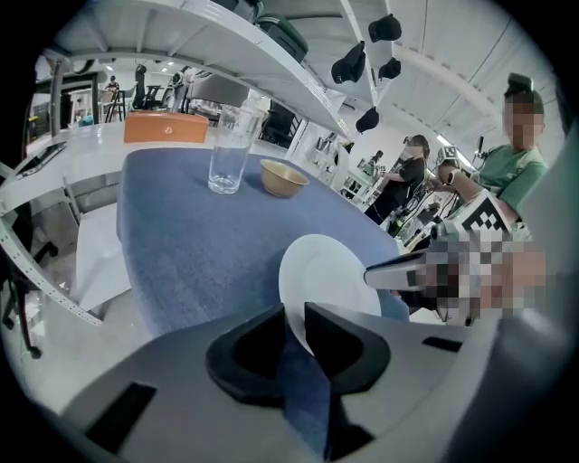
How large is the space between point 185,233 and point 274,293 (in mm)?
114

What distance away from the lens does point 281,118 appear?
5.531 ft

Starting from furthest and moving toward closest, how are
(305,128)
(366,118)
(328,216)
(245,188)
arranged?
(305,128), (366,118), (328,216), (245,188)

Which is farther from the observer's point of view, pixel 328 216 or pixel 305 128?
pixel 305 128

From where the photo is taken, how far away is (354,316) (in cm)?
7.5

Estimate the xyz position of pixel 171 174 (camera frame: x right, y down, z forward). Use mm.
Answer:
(-208, -102, 178)

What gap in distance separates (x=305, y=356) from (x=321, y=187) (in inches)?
20.30

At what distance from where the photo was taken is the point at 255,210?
8.44 inches

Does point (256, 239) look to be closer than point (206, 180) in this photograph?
Yes

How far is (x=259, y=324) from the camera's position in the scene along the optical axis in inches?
2.74

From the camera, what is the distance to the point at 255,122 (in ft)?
0.502

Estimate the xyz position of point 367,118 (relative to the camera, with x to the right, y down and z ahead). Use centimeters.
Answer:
(67.7, -104.3, 90.4)

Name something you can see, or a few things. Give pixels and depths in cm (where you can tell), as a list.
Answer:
- orange box [168, 127]
- plate [327, 271]: 15.4 cm

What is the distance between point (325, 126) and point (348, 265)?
1398 mm

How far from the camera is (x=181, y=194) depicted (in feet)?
0.526

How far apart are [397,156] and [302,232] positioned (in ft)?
16.596

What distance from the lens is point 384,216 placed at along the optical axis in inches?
50.35

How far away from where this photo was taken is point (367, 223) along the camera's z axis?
0.447m
